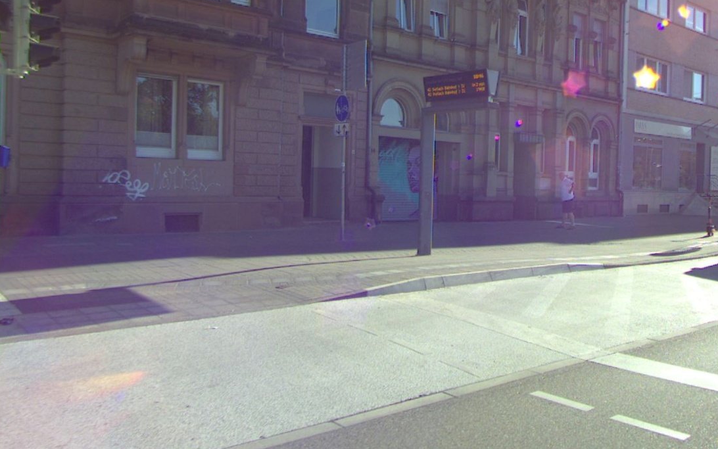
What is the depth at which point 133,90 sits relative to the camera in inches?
578

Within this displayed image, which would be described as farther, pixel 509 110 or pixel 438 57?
pixel 509 110

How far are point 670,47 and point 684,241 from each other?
16.7 meters

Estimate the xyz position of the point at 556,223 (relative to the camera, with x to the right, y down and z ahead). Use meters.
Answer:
(6.53, -0.04, 21.17)

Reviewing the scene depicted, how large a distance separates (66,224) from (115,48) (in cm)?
376

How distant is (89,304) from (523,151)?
738 inches

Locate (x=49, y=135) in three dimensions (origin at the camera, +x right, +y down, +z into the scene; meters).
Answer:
(-6.38, -1.79, 14.00)

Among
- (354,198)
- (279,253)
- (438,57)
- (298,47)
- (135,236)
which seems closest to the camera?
(279,253)

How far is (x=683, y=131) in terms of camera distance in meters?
30.1

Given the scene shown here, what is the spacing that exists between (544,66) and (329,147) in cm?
912

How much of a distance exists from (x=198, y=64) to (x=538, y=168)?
1287 cm

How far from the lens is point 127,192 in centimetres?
1480

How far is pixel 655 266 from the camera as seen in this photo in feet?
38.4

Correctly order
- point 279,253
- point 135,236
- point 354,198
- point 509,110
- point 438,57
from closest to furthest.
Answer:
point 279,253, point 135,236, point 354,198, point 438,57, point 509,110

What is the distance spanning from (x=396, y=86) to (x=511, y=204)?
5942 millimetres

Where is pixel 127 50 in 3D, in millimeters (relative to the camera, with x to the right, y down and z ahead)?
(-4825, -3505, 13903)

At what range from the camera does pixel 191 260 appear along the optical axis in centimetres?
1062

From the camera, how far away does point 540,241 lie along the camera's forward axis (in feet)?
51.9

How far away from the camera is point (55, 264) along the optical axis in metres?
10.0

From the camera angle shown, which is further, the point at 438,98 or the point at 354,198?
the point at 354,198

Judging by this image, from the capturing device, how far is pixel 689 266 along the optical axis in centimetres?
1190

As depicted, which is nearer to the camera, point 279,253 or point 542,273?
point 542,273

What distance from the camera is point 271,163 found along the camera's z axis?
16.8 m
